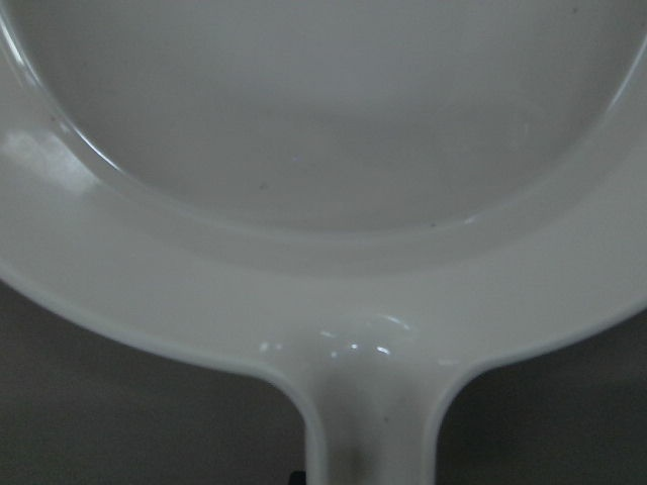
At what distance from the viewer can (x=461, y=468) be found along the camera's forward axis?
177mm

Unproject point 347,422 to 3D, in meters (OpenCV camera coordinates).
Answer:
(0.006, 0.050, 0.131)

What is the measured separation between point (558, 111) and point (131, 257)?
6.04 inches

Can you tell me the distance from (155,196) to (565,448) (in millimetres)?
178

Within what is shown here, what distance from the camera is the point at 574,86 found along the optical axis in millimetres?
166

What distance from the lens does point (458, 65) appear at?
0.529 feet

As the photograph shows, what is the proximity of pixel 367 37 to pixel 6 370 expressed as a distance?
167 mm

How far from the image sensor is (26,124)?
14.9 cm

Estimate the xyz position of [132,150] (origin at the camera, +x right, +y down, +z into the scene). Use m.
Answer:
(-0.064, -0.032, 0.159)

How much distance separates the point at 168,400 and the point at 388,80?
0.135m

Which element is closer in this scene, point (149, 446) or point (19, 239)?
point (19, 239)

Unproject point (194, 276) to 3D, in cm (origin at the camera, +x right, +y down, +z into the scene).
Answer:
(-4.0, 1.0, 14.7)

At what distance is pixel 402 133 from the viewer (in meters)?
0.164

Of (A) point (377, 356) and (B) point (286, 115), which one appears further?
(B) point (286, 115)

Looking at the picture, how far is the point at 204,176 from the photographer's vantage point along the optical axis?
16.0 cm

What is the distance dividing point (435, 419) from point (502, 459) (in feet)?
0.209

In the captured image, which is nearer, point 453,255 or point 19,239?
point 19,239

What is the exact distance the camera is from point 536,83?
0.165 m

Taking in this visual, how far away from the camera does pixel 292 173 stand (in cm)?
16.2

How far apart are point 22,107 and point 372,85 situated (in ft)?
0.373

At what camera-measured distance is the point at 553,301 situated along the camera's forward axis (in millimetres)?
147
